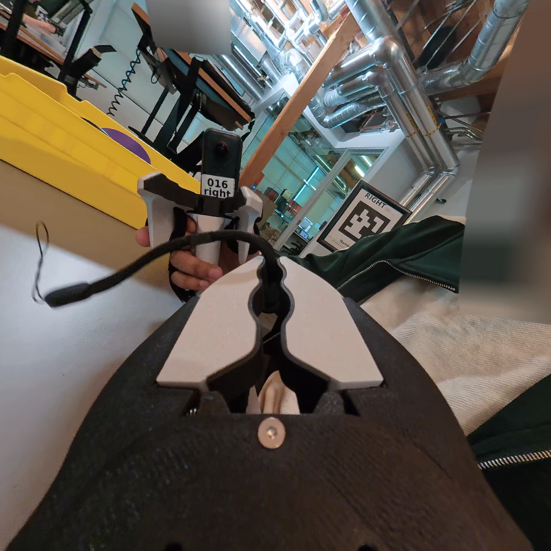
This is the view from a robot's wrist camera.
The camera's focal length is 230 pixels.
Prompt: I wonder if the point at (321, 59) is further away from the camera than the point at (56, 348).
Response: yes

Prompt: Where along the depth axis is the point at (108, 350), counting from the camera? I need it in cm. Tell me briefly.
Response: Roughly 18.0 centimeters.

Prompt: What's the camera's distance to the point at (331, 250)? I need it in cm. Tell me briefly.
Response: I'd say 101.5 centimeters.

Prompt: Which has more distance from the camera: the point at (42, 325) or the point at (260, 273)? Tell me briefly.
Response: I'd go with the point at (42, 325).

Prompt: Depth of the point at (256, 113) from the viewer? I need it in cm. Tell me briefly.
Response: It's 497.9 centimeters away.

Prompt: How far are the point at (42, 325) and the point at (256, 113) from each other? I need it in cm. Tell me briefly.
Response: Roughly 597.2 centimeters in a straight line.

